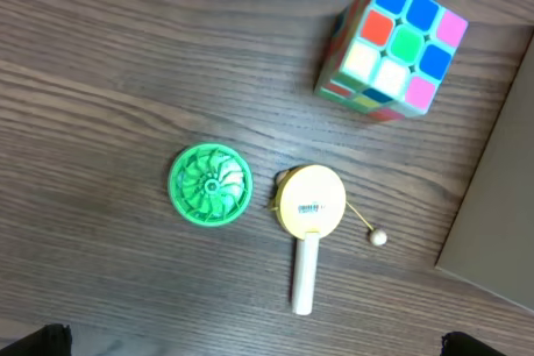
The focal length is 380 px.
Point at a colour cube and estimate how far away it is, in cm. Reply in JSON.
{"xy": [397, 38], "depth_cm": 20.2}
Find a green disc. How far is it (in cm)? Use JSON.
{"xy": [211, 180], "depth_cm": 23.0}
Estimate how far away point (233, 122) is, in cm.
25.1
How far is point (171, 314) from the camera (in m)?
0.262
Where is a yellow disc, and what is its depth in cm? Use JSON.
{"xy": [311, 193], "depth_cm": 24.8}
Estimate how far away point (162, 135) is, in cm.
24.6
